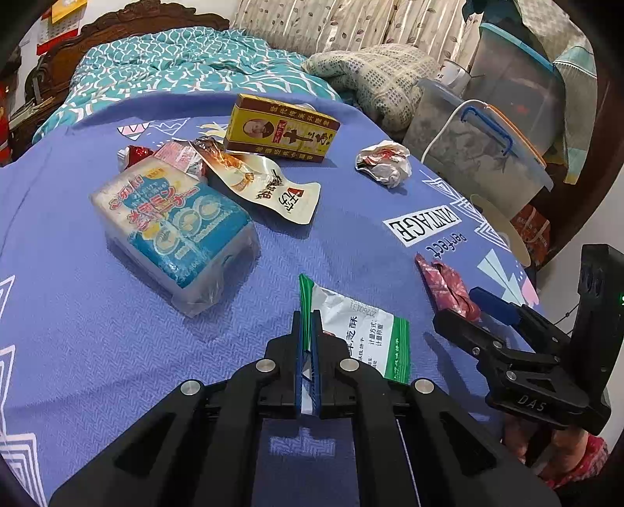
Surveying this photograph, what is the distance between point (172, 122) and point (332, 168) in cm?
27.5

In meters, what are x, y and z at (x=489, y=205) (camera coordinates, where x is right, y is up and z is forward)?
(0.471, 0.145, 0.471)

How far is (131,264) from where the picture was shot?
0.415ft

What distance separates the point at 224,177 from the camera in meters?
0.169

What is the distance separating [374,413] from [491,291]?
0.850ft

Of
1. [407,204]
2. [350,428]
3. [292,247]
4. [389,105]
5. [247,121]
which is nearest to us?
[350,428]

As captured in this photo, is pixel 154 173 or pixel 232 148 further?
pixel 232 148

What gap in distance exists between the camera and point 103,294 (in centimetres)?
10.7

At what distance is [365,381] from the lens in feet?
0.224

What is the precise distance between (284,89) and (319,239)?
1.769ft

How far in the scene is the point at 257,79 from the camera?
1.979 feet

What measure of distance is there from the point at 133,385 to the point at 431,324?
0.201 m

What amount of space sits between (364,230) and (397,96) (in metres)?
0.596

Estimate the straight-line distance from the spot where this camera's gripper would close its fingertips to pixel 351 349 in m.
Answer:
0.030

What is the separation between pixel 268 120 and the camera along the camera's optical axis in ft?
0.686

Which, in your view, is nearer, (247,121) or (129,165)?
(129,165)

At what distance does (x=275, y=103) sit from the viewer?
19.8cm

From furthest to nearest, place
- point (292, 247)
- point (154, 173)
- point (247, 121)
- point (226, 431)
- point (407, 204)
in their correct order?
point (407, 204) > point (247, 121) > point (292, 247) > point (154, 173) > point (226, 431)

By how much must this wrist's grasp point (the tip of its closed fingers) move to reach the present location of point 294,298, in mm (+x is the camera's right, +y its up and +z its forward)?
(-7, 12, 16)

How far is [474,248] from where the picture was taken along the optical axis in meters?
0.264

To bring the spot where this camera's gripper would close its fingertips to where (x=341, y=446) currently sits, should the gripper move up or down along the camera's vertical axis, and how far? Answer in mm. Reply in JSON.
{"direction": "down", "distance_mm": 61}

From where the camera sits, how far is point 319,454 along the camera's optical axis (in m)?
0.091

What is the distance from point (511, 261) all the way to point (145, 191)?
454 mm

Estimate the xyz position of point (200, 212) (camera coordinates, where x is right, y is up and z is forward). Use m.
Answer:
(-0.059, 0.028, 0.123)

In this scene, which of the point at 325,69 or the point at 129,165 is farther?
the point at 325,69

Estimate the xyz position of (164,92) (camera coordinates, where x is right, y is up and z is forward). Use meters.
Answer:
(-0.248, 0.297, 0.285)

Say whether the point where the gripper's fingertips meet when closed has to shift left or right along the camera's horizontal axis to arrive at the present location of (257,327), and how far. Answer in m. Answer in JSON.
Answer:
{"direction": "left", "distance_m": 0.027}
